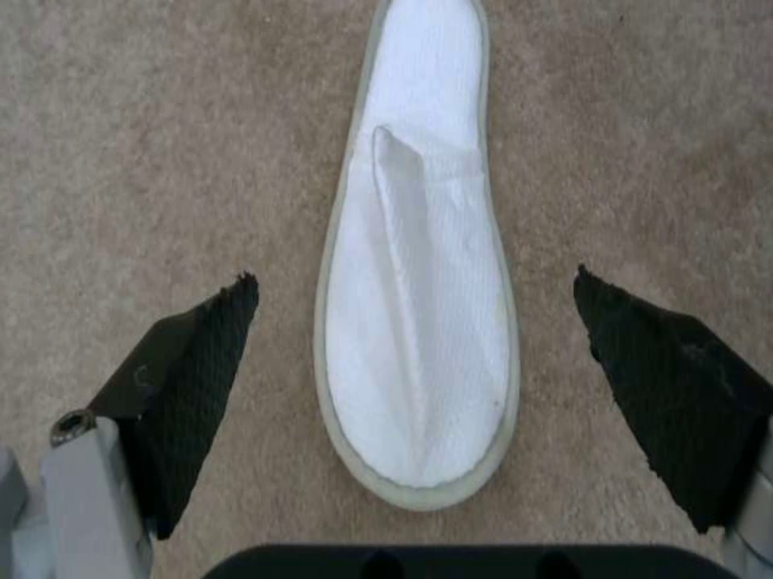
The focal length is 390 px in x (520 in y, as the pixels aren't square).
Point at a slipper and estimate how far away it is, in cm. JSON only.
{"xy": [417, 367], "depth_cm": 18.8}
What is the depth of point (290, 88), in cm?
28.5
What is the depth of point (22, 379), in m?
0.214
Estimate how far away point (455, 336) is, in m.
0.198
